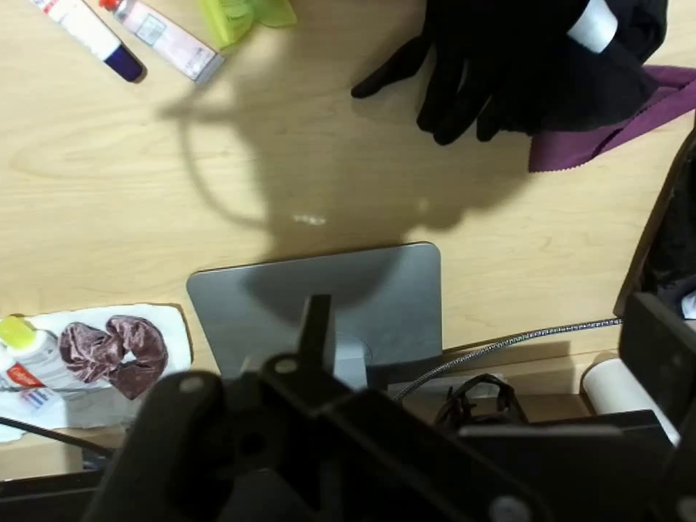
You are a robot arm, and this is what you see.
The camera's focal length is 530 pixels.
Input: I need to know which is nearer the camera, the surface at 480,370 or the surface at 675,153.
Output: I'd say the surface at 675,153.
Input: Of the surface at 275,278 and the surface at 483,464, which one is farther from the camera?
Output: The surface at 275,278, I'd say.
Input: From the surface at 275,278, how far is the surface at 435,222?
Output: Roughly 16.2 cm in a straight line.
